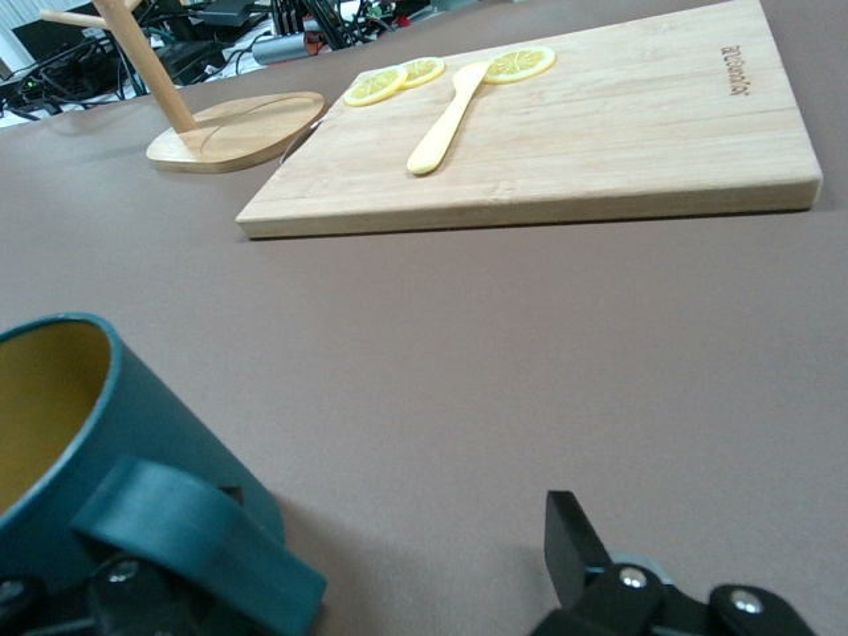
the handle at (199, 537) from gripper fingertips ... 6.9 centimeters
